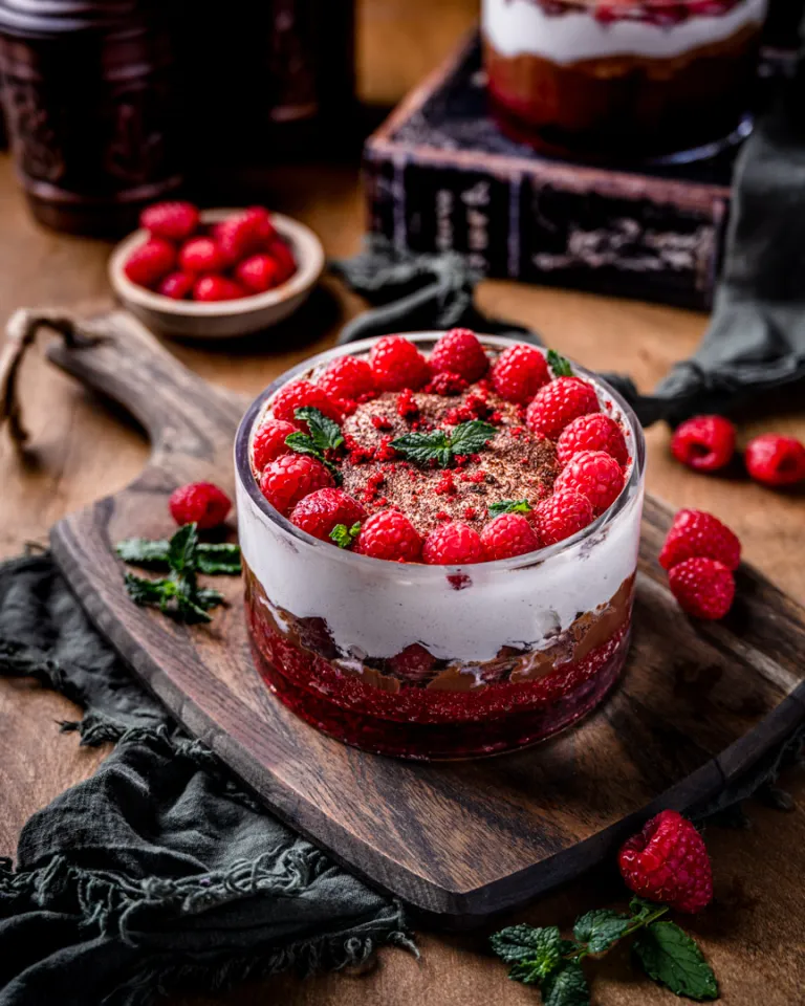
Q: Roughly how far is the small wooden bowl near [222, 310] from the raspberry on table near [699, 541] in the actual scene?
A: Approx. 22.5 centimeters
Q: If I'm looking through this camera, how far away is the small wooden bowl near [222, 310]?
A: Approx. 67.3 centimeters
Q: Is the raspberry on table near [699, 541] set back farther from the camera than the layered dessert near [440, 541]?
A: Yes
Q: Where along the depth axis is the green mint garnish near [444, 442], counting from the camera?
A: Approx. 50.0 centimeters
